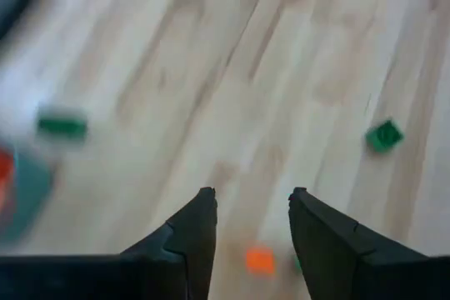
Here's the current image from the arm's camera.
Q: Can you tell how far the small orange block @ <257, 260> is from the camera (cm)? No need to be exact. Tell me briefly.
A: Approximately 32 centimeters.
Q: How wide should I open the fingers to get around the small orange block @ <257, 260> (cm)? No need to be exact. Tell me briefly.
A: 3 centimeters
